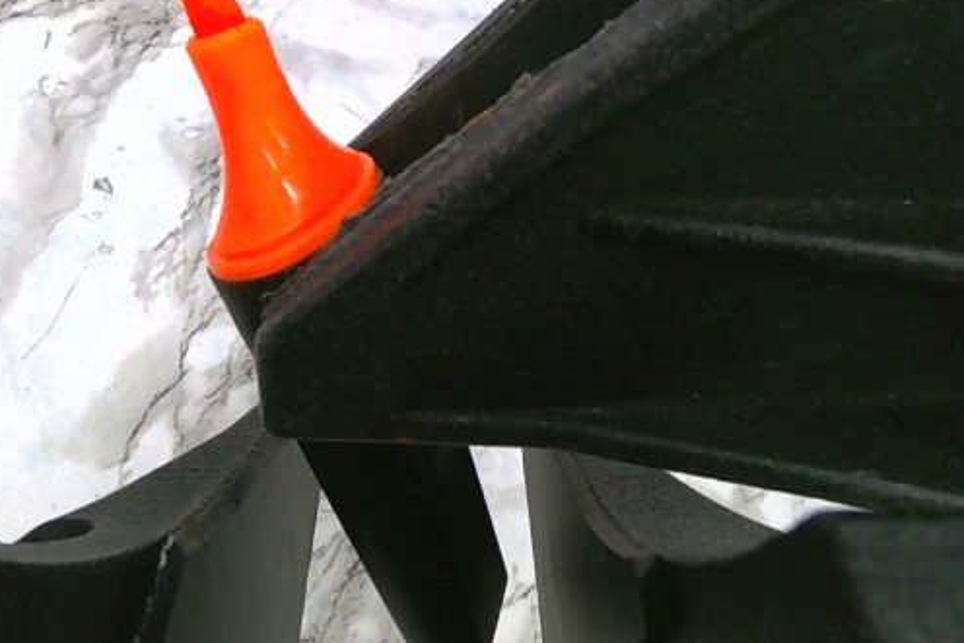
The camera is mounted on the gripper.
What left-right shift would put the TCP in line with the orange cap? Give it in cm. Round it. Use signs: + is right.
=> -1
